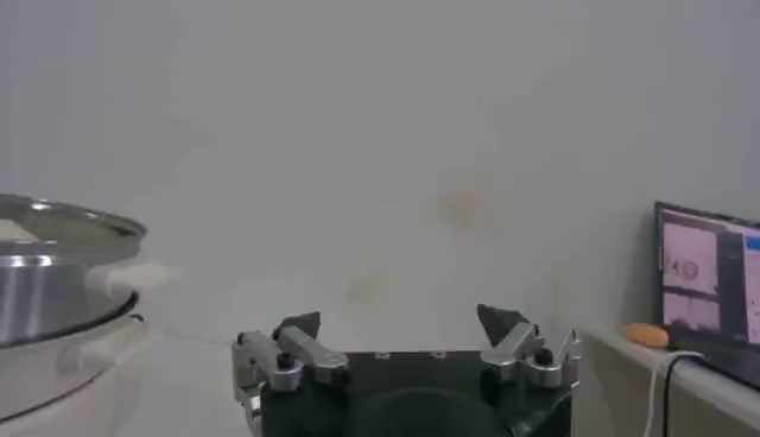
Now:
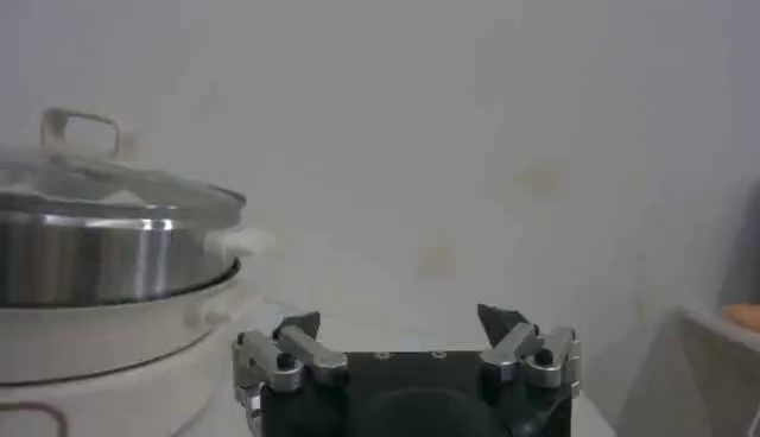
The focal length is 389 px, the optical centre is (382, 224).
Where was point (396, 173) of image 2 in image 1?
[319, 202]
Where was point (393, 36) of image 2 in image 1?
[317, 69]
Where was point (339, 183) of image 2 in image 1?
[261, 212]
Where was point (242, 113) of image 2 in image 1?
[159, 139]
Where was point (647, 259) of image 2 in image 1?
[557, 283]
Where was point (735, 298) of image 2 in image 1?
[630, 317]
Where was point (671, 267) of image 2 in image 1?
[577, 290]
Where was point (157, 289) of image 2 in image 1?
[29, 331]
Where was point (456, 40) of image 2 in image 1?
[378, 76]
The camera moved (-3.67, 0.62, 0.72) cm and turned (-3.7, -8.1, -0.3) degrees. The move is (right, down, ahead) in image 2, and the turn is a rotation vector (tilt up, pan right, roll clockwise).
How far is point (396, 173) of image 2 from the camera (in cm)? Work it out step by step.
Same point in image 1: (319, 202)
Lens distortion: small
Without the rotation = (319, 202) rotated by (3.7, 8.1, 0.3) degrees = (375, 177)
Parallax in x = 375 - 396 = -21 px
Pixels from centre = 375 - 382 = -7 px
Depth = (focal length * move right - pixels from centre * move ahead) / parallax = (389 * (-3.67) - (-7) * 0.72) / (-21) = (-1427.63 - (-5.04)) / (-21) = -1422.59 / (-21) = 67.7 cm
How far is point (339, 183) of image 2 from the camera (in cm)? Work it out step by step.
Same point in image 1: (261, 212)
Lens distortion: small
Without the rotation = (261, 212) rotated by (3.7, 8.1, 0.3) degrees = (319, 187)
Parallax in x = 319 - 339 = -20 px
Pixels from centre = 319 - 382 = -63 px
Depth = (focal length * move right - pixels from centre * move ahead) / parallax = (389 * (-3.67) - (-63) * 0.72) / (-20) = (-1427.63 - (-45.36)) / (-20) = -1382.27 / (-20) = 69.1 cm
